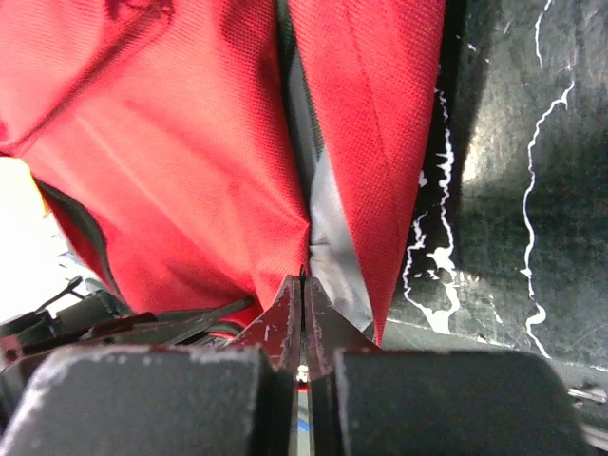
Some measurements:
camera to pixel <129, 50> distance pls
It's roughly 150 millimetres from the lens.

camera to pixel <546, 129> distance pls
It's roughly 103 millimetres from the lens.

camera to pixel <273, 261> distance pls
It's roughly 172 millimetres from the lens.

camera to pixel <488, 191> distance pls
It's roughly 120 millimetres from the lens.

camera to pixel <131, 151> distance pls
It's roughly 194 millimetres from the lens.

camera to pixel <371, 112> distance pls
It's roughly 116 millimetres from the lens.

